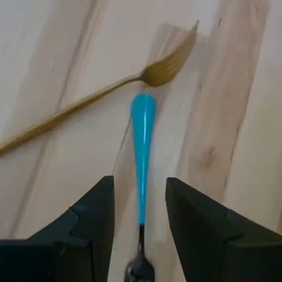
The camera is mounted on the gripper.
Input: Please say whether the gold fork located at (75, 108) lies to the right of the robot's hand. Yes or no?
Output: No.
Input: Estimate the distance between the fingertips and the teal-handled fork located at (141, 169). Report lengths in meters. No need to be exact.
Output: Close to 0.08 m.
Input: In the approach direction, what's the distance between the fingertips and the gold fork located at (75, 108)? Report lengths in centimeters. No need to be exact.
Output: Approx. 9 cm.
